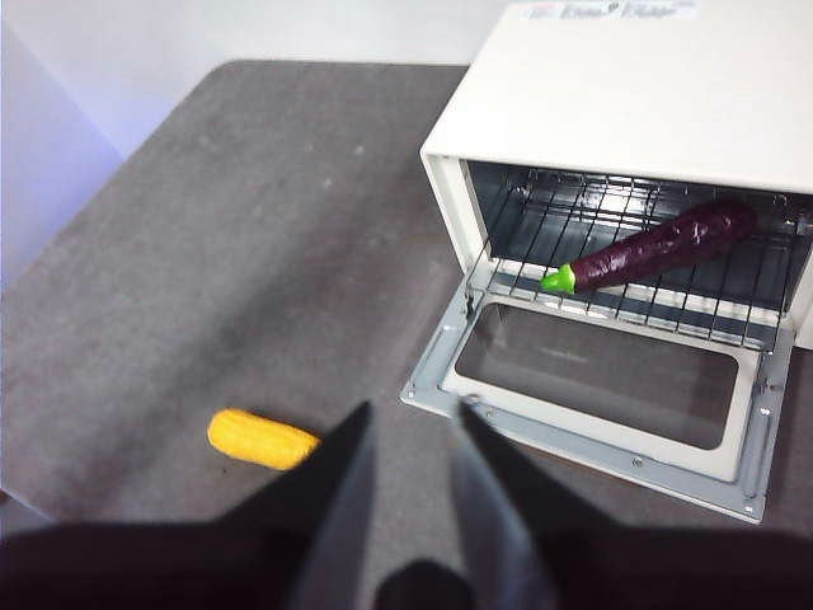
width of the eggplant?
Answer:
approximately 1.5 inches
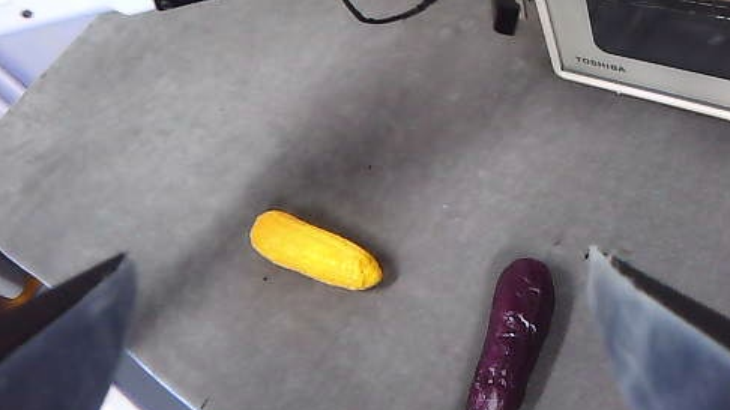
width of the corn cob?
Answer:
approximately 1.7 inches
